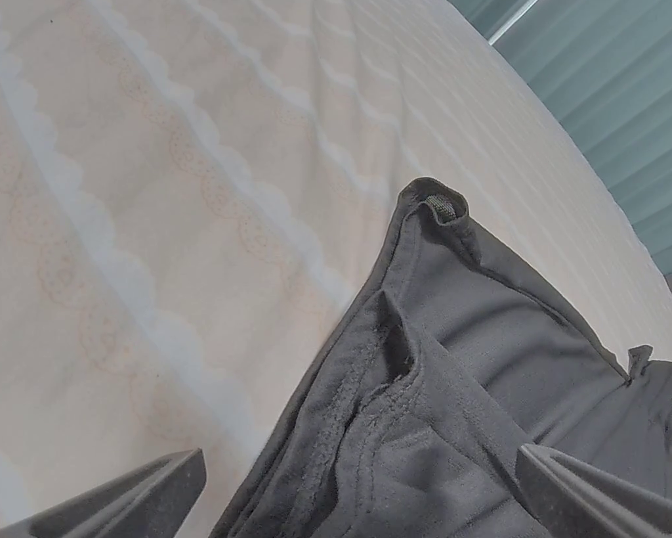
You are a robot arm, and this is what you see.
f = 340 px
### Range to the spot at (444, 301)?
19.9 centimetres

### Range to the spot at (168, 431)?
10.4 centimetres

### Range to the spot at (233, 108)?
19.3 centimetres

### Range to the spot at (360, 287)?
17.9 centimetres

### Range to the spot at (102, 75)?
15.3 centimetres

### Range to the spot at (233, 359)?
12.8 centimetres

